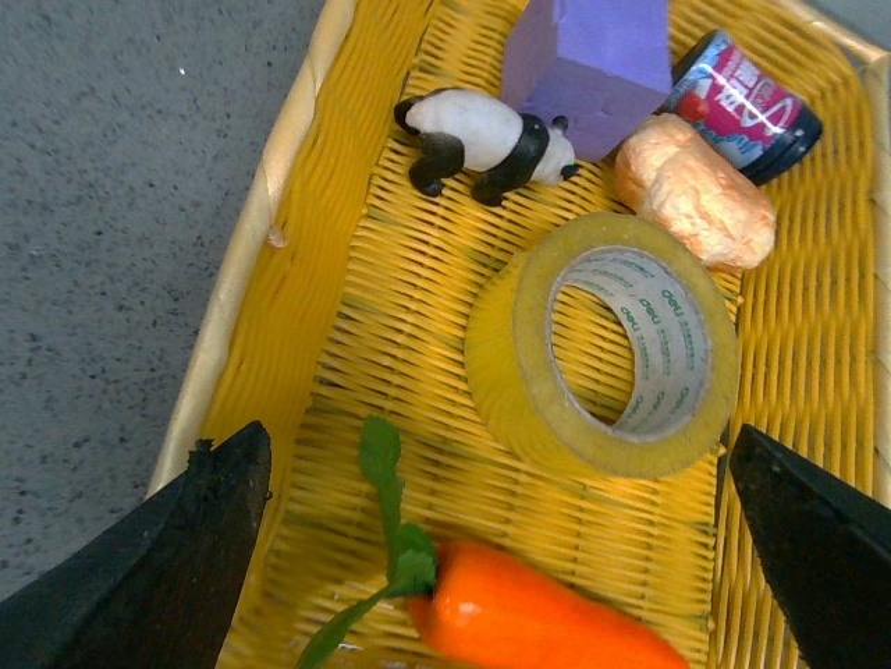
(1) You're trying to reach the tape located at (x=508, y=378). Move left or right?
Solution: right
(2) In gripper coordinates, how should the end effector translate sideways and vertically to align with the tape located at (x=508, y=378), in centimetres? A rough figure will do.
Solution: 1 centimetre to the right, 5 centimetres down
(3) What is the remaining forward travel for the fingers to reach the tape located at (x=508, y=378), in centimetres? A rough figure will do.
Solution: 10 centimetres
